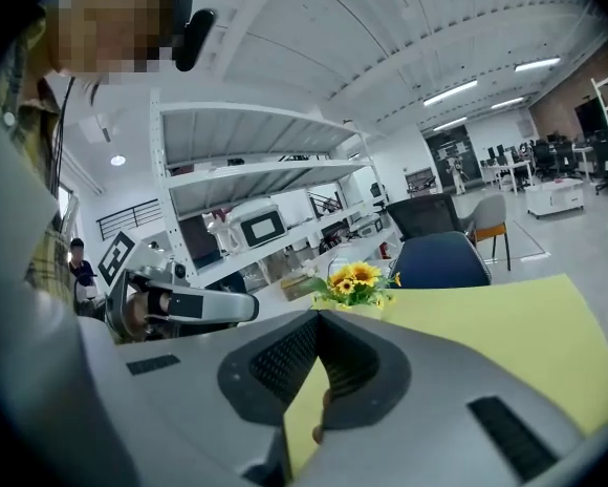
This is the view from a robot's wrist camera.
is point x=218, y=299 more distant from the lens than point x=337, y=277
no
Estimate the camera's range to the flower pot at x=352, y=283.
34.0 cm
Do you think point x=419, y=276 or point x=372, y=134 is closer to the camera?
point x=419, y=276
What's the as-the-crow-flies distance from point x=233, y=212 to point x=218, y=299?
79.3 cm
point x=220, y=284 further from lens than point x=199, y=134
yes
